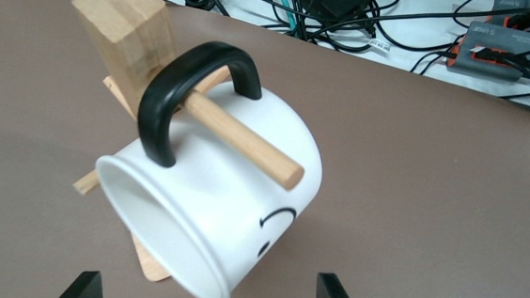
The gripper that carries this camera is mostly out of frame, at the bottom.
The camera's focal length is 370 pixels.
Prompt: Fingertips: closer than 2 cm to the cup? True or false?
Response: false

